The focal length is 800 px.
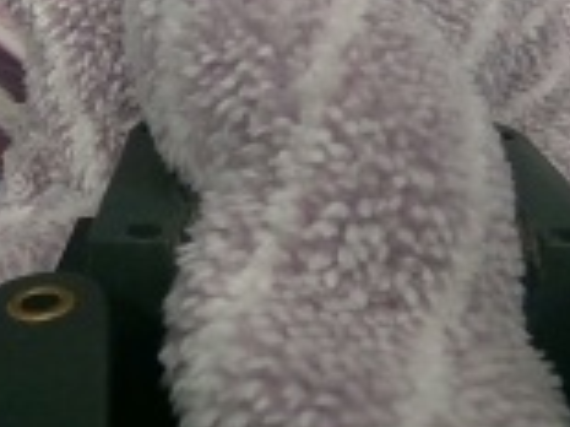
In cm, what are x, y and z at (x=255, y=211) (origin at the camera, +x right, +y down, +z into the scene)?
(-0.3, 0.0, 6.9)

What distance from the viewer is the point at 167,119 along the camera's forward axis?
0.256 feet

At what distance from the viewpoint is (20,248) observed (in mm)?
88

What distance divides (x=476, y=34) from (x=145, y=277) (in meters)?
0.049

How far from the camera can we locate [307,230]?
6.7cm

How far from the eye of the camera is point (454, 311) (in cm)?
6.6

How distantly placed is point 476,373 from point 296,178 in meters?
0.021

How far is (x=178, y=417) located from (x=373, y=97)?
0.106ft

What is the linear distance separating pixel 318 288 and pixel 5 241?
0.043 metres

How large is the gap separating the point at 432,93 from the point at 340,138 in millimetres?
11

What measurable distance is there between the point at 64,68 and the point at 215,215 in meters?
0.036

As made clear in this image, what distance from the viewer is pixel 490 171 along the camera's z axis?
0.074m

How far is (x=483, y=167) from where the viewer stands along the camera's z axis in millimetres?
74

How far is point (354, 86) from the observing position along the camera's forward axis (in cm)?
7.3

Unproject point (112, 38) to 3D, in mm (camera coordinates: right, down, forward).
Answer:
(-20, -20, 91)

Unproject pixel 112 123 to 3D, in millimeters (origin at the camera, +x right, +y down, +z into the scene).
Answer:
(-20, -11, 92)

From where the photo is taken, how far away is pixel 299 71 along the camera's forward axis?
0.242ft

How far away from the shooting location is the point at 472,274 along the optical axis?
0.068m
